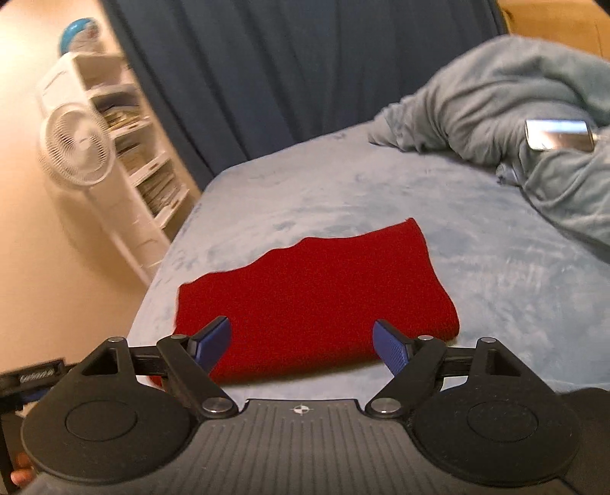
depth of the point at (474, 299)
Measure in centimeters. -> 38.2 centimeters from the camera.
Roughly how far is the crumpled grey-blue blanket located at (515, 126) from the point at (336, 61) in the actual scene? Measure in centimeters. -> Estimated: 104.9 centimeters.
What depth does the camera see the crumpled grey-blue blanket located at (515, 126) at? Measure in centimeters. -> Roughly 45.6 centimeters from the viewpoint.
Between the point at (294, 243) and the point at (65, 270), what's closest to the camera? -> It's the point at (294, 243).
